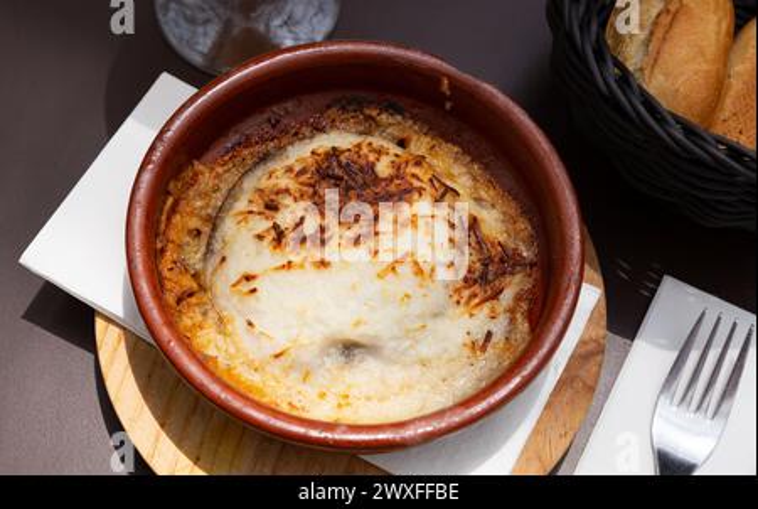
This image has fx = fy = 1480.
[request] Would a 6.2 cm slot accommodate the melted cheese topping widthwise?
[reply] no
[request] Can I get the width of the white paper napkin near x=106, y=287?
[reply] around 8.7 cm
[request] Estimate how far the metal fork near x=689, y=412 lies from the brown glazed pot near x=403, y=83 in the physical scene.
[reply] around 15.3 cm
